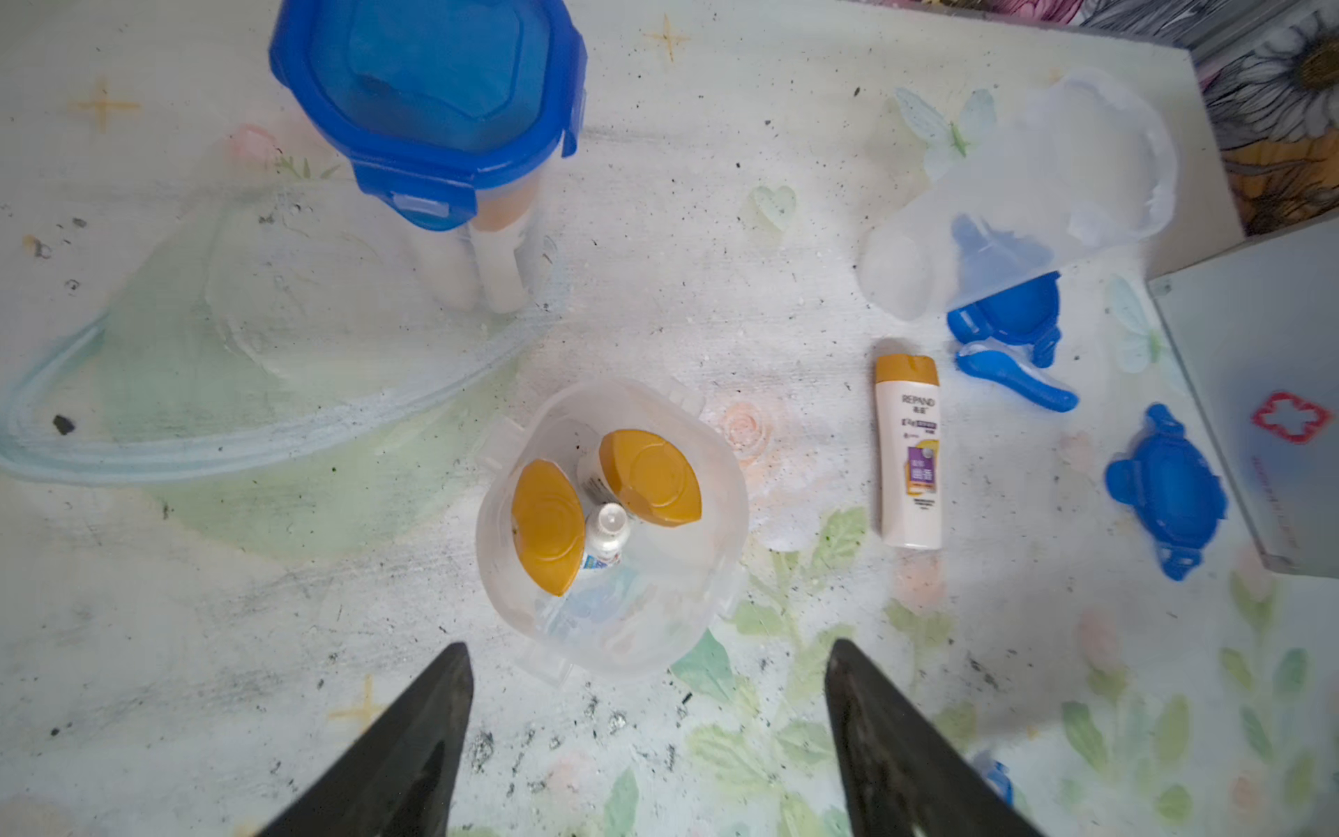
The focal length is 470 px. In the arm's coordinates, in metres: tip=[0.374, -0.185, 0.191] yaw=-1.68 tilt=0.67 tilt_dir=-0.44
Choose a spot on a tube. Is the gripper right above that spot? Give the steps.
Tube: pixel (607, 530)
Going straight down, the gripper lands at: (579, 552)
Error right in the image: about 0.002 m
Error up in the image: about 0.019 m
Image right, in the arm's axes = (cos(yaw), sin(yaw)) = (cos(-1.68), sin(-1.68)) = (-0.109, -0.994)
Image up, in the arm's axes = (-sin(yaw), cos(yaw)) = (0.994, -0.109)
Move = error right * image right + error up * image up = 0.002 * (-0.109, -0.994) + 0.019 * (0.994, -0.109) = (0.019, -0.004) m
Goal = tip + move = (0.374, -0.185) + (0.019, -0.004) = (0.393, -0.189) m
Length of the move = sqrt(0.019^2 + (-0.004)^2) = 0.019 m
Lined up (within 0.02 m)? 0.019 < 0.02, so yes
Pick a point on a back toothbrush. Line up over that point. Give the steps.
Back toothbrush: pixel (1015, 372)
Going straight down, the gripper lands at: (579, 552)
Error right in the image: about 0.317 m
Error up in the image: about 0.110 m
Image right, in the arm's axes = (cos(yaw), sin(yaw)) = (cos(-1.68), sin(-1.68)) = (-0.109, -0.994)
Image up, in the arm's axes = (-sin(yaw), cos(yaw)) = (0.994, -0.109)
Move = error right * image right + error up * image up = 0.317 * (-0.109, -0.994) + 0.110 * (0.994, -0.109) = (0.075, -0.327) m
Goal = tip + move = (0.374, -0.185) + (0.075, -0.327) = (0.449, -0.512) m
Length of the move = sqrt(0.075^2 + (-0.327)^2) = 0.335 m
Already lined up (within 0.02 m)? 0.335 >= 0.02, so no
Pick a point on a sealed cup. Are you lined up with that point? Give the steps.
Sealed cup: pixel (435, 107)
Going straight down, the gripper lands at: (579, 552)
Error right in the image: about -0.056 m
Error up in the image: about 0.138 m
Image right, in the arm's axes = (cos(yaw), sin(yaw)) = (cos(-1.68), sin(-1.68)) = (-0.109, -0.994)
Image up, in the arm's axes = (-sin(yaw), cos(yaw)) = (0.994, -0.109)
Move = error right * image right + error up * image up = -0.056 * (-0.109, -0.994) + 0.138 * (0.994, -0.109) = (0.143, 0.041) m
Goal = tip + move = (0.374, -0.185) + (0.143, 0.041) = (0.517, -0.144) m
Length of the move = sqrt(0.143^2 + 0.041^2) = 0.149 m
Lined up (within 0.02 m)? 0.149 >= 0.02, so no
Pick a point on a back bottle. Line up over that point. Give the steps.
Back bottle: pixel (909, 453)
Going straight down, the gripper lands at: (579, 552)
Error right in the image: about 0.206 m
Error up in the image: about 0.053 m
Image right, in the arm's axes = (cos(yaw), sin(yaw)) = (cos(-1.68), sin(-1.68)) = (-0.109, -0.994)
Image up, in the arm's axes = (-sin(yaw), cos(yaw)) = (0.994, -0.109)
Move = error right * image right + error up * image up = 0.206 * (-0.109, -0.994) + 0.053 * (0.994, -0.109) = (0.030, -0.211) m
Goal = tip + move = (0.374, -0.185) + (0.030, -0.211) = (0.404, -0.396) m
Length of the move = sqrt(0.030^2 + (-0.211)^2) = 0.213 m
Already lined up (within 0.02 m)? 0.213 >= 0.02, so no
